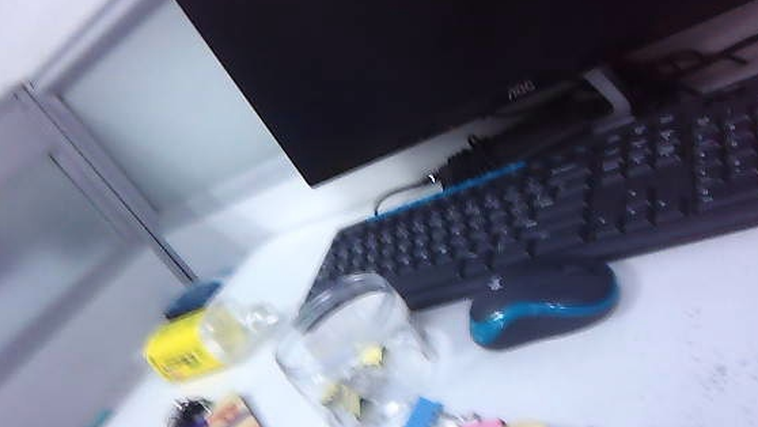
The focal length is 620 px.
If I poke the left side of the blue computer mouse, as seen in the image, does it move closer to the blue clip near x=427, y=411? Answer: No
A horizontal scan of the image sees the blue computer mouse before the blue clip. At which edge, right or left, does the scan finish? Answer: Left
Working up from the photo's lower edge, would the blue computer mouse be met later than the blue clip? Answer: Yes
